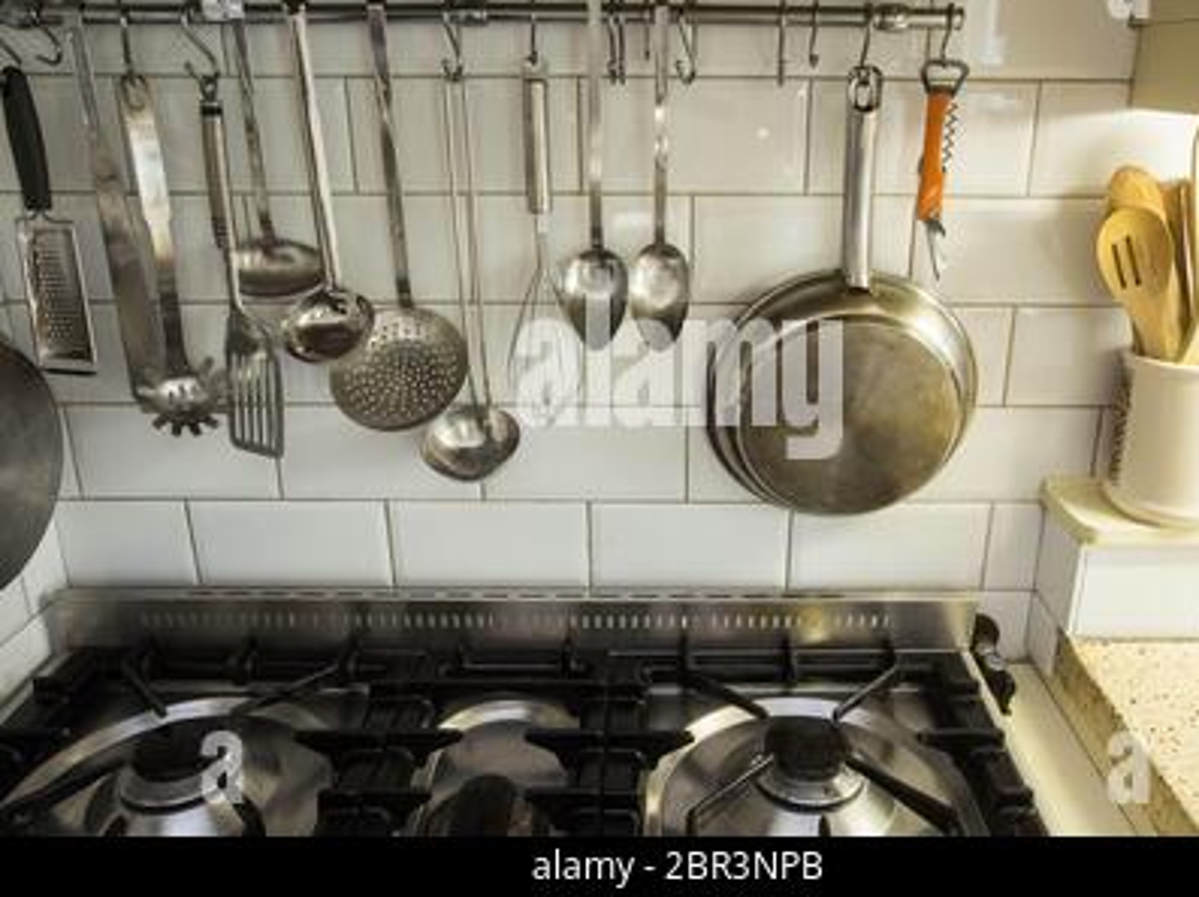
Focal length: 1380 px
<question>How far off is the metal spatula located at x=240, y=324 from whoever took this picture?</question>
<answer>Roughly 1.22 metres</answer>
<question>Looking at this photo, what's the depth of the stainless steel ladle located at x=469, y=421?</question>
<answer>Roughly 1.27 metres</answer>
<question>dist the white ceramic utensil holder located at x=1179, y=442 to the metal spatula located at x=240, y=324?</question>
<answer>Roughly 0.82 metres</answer>
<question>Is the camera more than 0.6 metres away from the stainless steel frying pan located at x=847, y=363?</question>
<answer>Yes</answer>
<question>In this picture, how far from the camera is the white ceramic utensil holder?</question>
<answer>Roughly 1.18 metres</answer>
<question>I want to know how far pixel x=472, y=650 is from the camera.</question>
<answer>Roughly 1.31 metres</answer>
